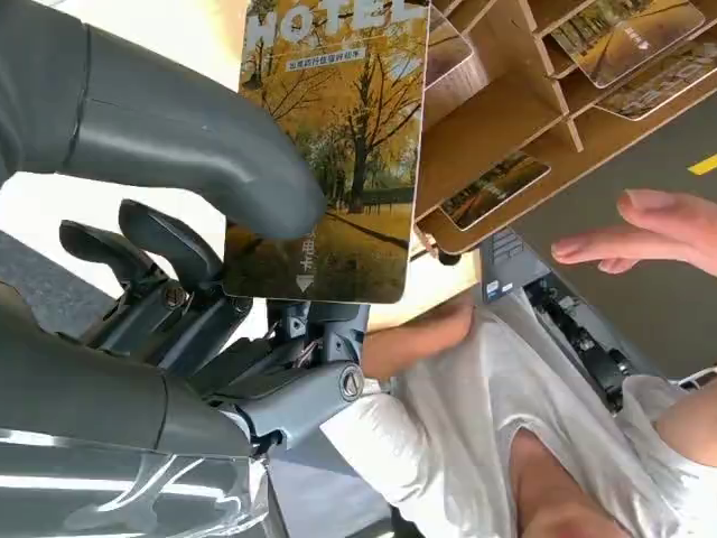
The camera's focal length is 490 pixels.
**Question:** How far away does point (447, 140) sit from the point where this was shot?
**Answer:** 30.7 cm

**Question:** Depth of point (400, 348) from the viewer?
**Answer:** 67.1 cm

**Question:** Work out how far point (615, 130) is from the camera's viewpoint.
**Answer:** 29.2 cm

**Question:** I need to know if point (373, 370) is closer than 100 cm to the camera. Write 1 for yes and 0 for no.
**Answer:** 1

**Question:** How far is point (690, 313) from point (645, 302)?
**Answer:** 2.6 cm

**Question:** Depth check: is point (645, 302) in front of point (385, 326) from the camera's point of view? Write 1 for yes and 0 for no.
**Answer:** 1

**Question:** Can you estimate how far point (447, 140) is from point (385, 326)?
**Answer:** 39.4 cm

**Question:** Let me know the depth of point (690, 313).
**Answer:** 34.1 cm

